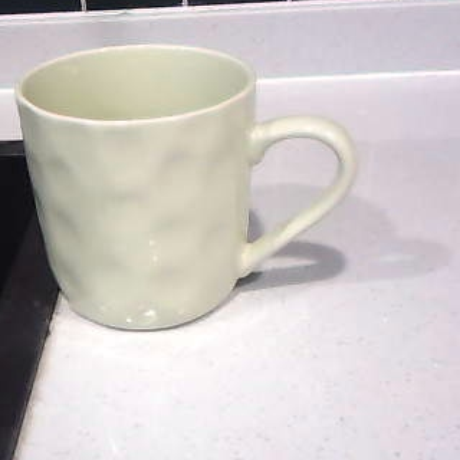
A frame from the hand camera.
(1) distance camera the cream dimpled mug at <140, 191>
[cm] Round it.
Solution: 22
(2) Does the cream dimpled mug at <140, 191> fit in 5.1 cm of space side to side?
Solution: no
